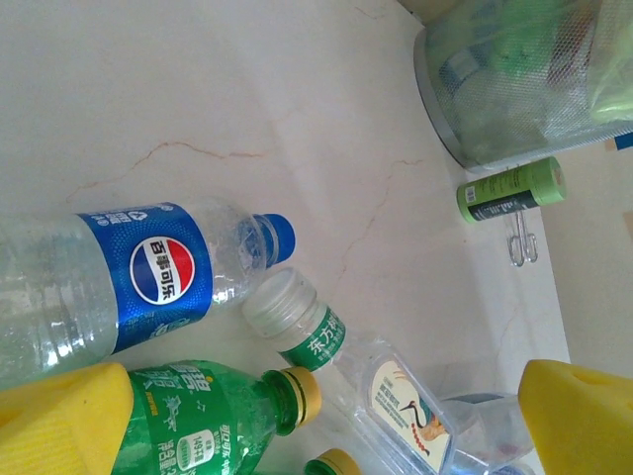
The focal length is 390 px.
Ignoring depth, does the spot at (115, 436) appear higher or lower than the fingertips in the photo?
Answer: Lower.
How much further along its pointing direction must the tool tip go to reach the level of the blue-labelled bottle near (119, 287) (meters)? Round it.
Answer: 0.05 meters.
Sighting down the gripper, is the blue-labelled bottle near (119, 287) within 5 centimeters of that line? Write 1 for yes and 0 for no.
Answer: 0
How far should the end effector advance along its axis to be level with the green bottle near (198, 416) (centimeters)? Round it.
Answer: 3 centimeters.
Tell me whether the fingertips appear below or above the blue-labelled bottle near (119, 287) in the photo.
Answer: Below.
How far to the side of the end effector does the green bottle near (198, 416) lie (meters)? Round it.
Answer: Left: 0.05 meters.
